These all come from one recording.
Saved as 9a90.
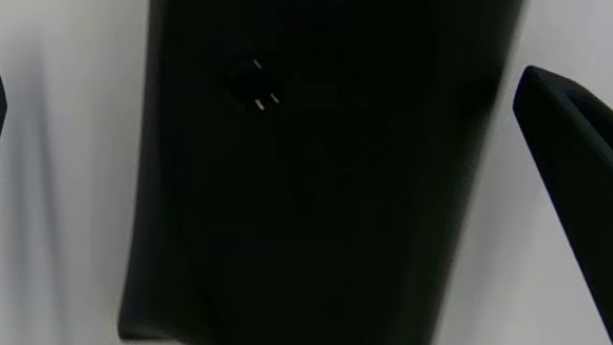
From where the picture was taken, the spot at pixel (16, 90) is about 5.6 inches away.
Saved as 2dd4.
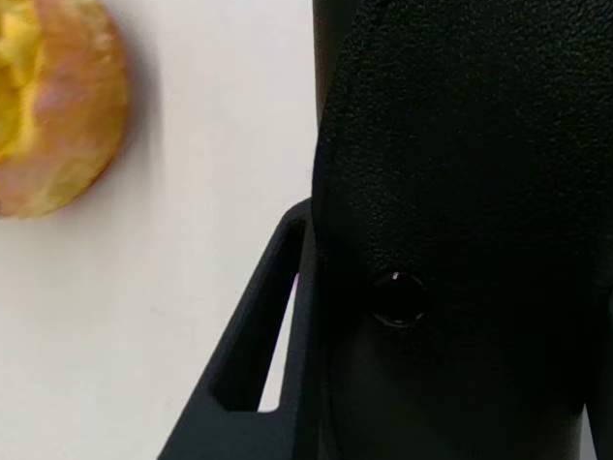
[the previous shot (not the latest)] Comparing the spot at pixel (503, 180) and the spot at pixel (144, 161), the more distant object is the spot at pixel (503, 180).
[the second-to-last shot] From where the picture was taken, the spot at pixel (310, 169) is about 4.9 inches away.
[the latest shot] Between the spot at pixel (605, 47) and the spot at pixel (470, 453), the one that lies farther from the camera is the spot at pixel (470, 453).
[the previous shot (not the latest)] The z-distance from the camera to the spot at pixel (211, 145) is 4.9 inches.
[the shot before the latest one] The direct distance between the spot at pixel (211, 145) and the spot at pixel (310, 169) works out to 0.7 inches.
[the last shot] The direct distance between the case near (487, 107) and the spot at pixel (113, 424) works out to 6.9 inches.
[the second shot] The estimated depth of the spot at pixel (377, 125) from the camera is 3.5 inches.
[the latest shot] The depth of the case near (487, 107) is 3.2 inches.
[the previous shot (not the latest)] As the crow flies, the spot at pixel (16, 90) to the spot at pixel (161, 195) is 1.7 inches.
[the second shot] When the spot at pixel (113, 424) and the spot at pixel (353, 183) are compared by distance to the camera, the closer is the spot at pixel (353, 183).
